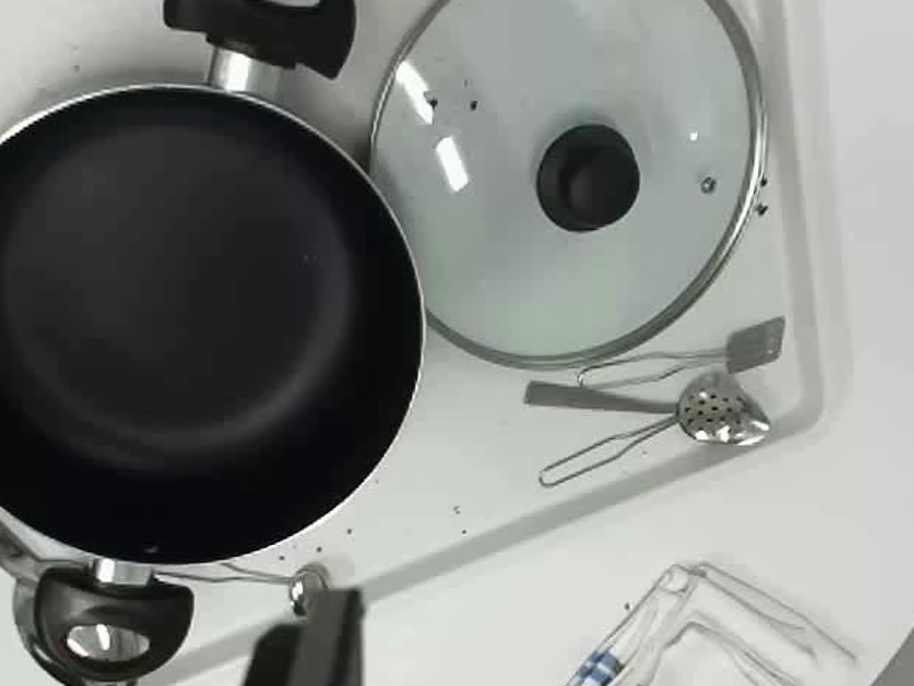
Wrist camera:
(1) what move in the camera's directions, left/right, up/down and forward/back, gets the dark knob at (591, 172) to where the lid at (571, 116) is? Report lengths in millimetres. A rough figure will do.
Solution: 7 left, 41 up, 29 forward
(2) Is the dark knob narrow enough for a parallel gripper with a 97 mm stroke? Yes or no?
Solution: yes
